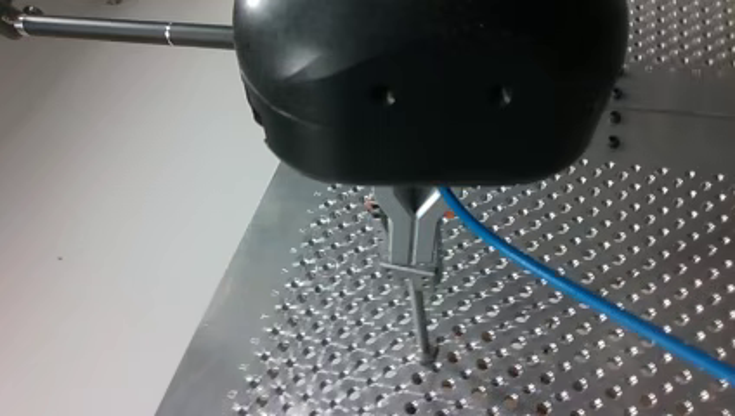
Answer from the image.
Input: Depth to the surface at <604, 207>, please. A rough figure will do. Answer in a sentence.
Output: I'd say 41 cm.
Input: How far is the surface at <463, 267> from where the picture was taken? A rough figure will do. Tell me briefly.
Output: Roughly 40 cm.
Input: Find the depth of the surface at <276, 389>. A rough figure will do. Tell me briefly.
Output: Roughly 36 cm from the viewpoint.
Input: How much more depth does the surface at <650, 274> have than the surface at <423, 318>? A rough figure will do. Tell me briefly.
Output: Close to 5 cm.
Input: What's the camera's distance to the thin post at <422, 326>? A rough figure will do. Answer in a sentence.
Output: It's about 33 cm away.
